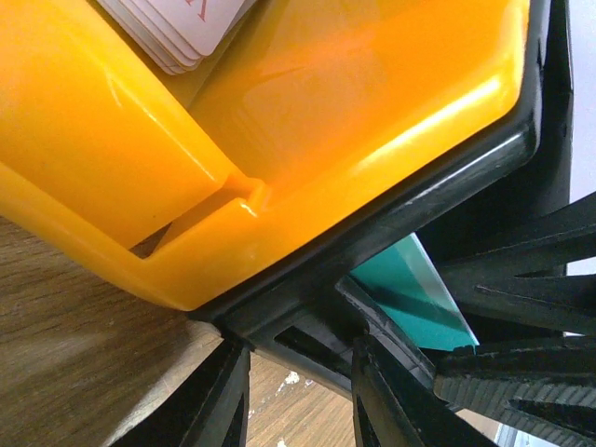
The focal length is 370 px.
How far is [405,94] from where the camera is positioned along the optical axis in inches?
2.19

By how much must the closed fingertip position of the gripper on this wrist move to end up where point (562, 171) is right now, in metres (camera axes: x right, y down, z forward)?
(0.112, -0.058, 0.058)

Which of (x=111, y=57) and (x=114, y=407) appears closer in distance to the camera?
(x=111, y=57)

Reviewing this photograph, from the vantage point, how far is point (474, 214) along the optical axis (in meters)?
0.165

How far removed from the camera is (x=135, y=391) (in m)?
0.089

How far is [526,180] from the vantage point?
160 mm

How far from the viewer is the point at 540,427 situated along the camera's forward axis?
8.2 cm

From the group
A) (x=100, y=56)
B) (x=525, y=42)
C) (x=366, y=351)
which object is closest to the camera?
(x=100, y=56)

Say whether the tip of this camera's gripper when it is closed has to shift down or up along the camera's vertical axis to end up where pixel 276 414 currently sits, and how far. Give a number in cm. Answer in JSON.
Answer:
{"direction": "down", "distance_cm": 3.2}

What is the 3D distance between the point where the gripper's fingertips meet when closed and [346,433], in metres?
0.094

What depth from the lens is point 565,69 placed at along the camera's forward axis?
0.576 ft

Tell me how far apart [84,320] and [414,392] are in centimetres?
7.0

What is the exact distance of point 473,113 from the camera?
54mm

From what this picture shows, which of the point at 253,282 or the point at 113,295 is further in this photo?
the point at 113,295

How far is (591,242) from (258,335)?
0.082 meters

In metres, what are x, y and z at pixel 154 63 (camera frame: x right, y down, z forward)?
(-0.034, -0.039, 0.086)

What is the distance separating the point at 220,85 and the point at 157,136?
0.046m

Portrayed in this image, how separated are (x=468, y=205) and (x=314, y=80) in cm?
12.8

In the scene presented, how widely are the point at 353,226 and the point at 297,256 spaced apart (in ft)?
0.034

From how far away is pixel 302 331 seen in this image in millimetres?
78

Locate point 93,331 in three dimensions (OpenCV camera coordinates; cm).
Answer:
(-4.6, 2.4, 8.2)

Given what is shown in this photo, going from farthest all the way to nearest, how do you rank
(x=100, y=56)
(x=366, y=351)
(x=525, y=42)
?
1. (x=366, y=351)
2. (x=525, y=42)
3. (x=100, y=56)

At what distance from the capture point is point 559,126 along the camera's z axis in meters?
0.163

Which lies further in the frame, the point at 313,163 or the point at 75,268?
the point at 75,268

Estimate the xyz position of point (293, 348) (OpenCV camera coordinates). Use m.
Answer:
(-0.001, 0.026, 0.079)

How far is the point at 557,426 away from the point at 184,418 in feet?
0.266

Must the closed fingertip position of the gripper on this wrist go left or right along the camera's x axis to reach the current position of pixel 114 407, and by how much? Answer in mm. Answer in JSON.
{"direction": "left", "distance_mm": 44}
